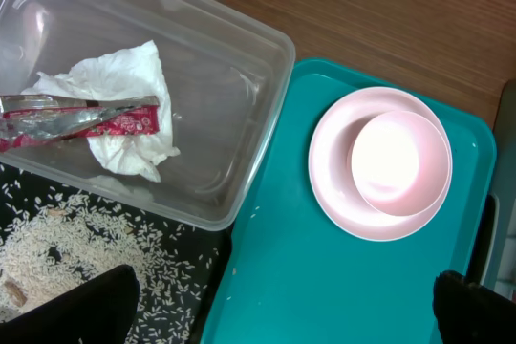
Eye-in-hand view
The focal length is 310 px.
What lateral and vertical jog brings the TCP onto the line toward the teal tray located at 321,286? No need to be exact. right by 4cm, down by 22cm
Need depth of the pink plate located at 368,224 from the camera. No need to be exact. 38cm
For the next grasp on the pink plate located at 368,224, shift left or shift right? right
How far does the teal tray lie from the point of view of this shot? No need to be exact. 38cm
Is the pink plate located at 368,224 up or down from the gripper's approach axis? down
